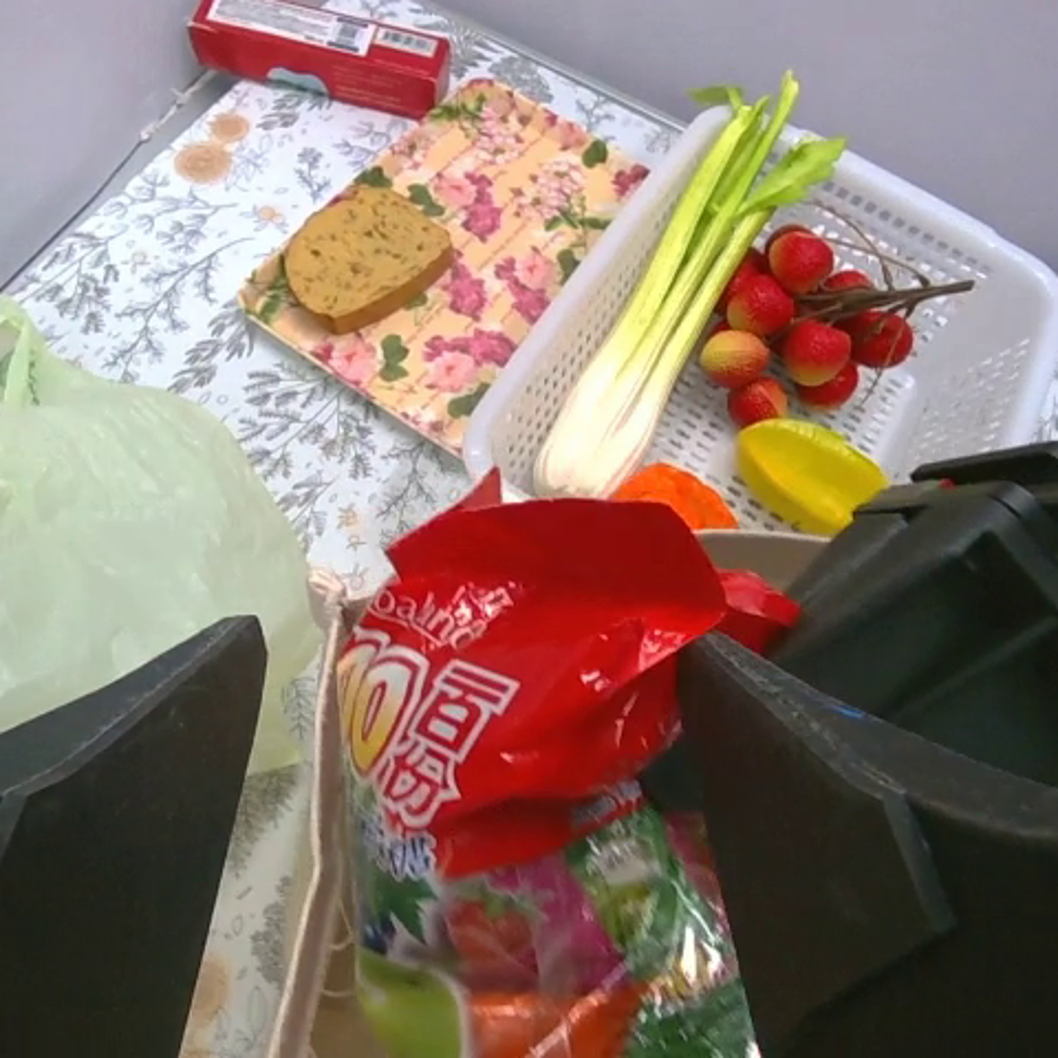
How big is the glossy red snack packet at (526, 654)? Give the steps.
Physical size ≈ 6.8 cm
Opposite edges: (432, 861), (596, 502)
Size in pixels = √((596 - 432)² + (861 - 502)²) = 395 px
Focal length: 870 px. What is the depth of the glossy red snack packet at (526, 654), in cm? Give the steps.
Distance from the camera = focal length · physical size / size in pixels = 870 · 6.8 / 395 = 15.0 cm
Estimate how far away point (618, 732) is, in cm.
14.2
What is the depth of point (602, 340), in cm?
55.1
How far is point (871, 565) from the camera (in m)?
0.172
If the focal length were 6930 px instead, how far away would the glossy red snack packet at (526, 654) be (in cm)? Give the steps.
Distance from the camera = focal length · physical size / size in pixels = 6930 · 6.8 / 395 = 119.3 cm
